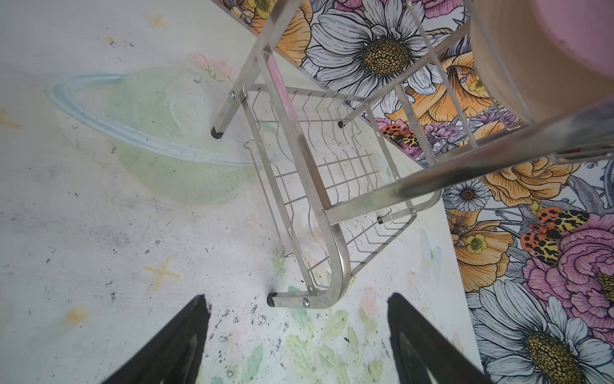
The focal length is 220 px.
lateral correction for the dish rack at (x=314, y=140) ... right
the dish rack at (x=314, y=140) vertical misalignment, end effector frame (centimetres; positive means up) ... -3.4
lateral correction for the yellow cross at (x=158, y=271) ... left
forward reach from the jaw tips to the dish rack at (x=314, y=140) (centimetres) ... 36.9
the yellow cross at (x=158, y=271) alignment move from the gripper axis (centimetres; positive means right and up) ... -14.1, -8.4
